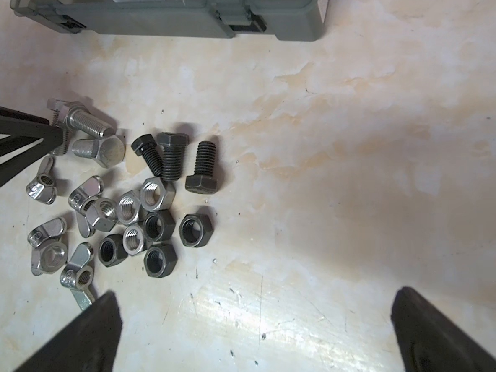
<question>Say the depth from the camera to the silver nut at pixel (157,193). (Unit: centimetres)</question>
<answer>approx. 22.6 centimetres</answer>
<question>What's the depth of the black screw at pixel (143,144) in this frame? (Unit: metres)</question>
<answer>approx. 0.223 metres</answer>
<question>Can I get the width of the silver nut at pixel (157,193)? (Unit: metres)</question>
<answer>approx. 0.028 metres</answer>
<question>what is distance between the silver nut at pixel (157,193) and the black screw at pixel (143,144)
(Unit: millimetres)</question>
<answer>approx. 38 millimetres</answer>
